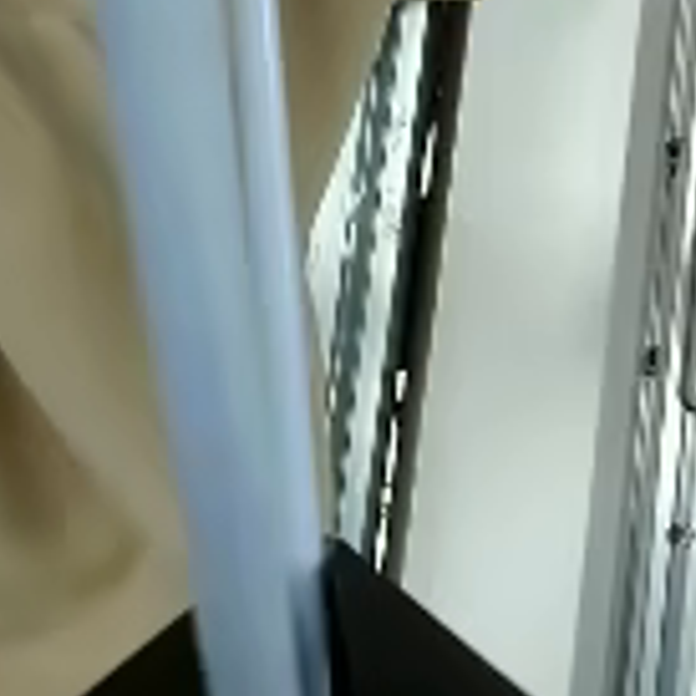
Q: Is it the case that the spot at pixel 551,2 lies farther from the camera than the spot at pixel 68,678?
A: Yes.
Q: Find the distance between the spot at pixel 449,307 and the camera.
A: Approx. 14.7 inches.
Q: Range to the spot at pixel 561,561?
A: Approx. 14.9 inches.
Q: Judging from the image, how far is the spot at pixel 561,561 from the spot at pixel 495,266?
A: Approx. 3.7 inches.
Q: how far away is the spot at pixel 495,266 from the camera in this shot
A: Approx. 15.0 inches.
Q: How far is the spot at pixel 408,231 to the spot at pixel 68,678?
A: Approx. 6.5 inches.
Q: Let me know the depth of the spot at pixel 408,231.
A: Approx. 14.7 inches.
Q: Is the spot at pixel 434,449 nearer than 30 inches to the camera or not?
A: Yes.
